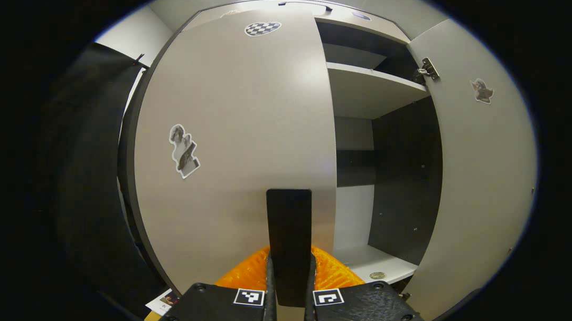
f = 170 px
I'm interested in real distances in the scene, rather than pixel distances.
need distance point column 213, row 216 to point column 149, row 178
approx. 10.5 centimetres
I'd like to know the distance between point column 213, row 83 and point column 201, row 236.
approx. 21.4 centimetres
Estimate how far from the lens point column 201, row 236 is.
approx. 16.3 centimetres
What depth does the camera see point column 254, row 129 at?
approx. 18.0 centimetres
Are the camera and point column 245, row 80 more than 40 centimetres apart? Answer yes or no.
no
